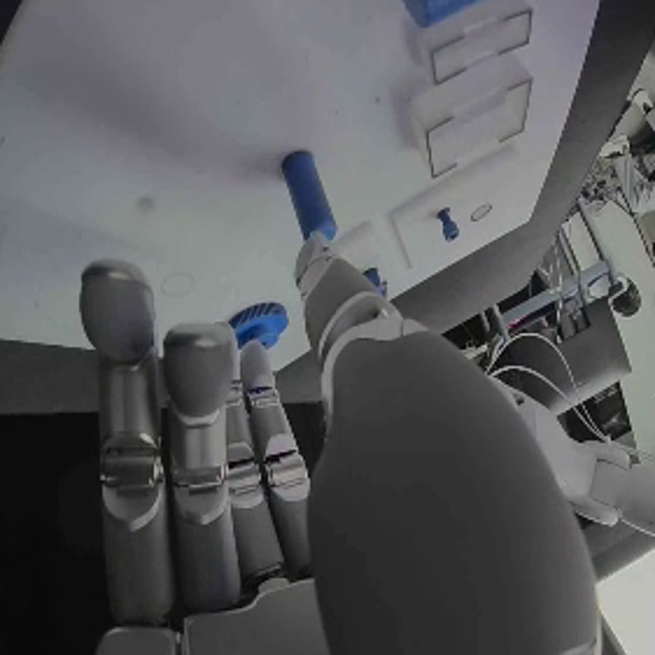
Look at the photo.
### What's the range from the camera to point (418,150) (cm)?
around 18.9 centimeters

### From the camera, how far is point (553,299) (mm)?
around 1194 millimeters

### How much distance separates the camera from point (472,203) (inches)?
around 9.9 inches

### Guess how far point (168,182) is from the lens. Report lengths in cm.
around 12.7 centimeters

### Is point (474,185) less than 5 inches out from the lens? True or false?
false

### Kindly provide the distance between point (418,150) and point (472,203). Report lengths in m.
around 0.092 meters

